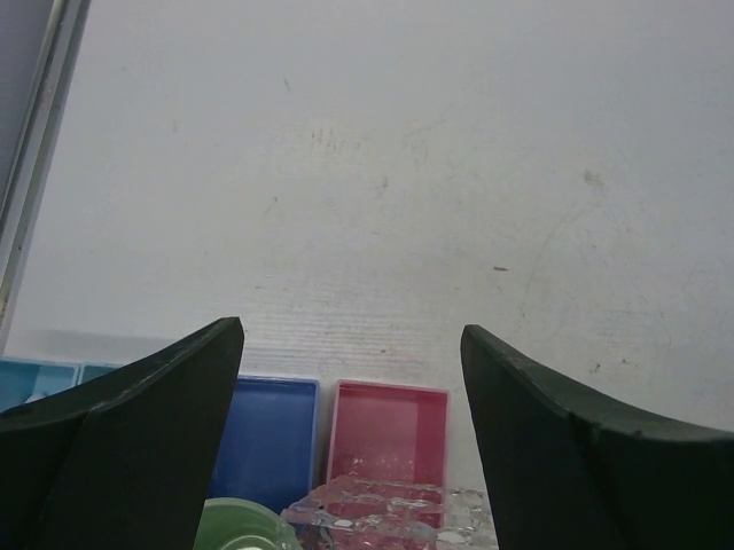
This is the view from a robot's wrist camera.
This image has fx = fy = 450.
Please estimate how far the pink bin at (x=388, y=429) lies ahead of the gripper tips along its pointing axis.
[a] 0.017 metres
[b] 0.049 metres
[c] 0.029 metres
[d] 0.010 metres
Answer: [b]
Is the green cup to the gripper's left or to its right?
[a] right
[b] left
Answer: [b]
right shift needed to reach the pink bin?
[a] Yes
[b] No
Answer: [a]
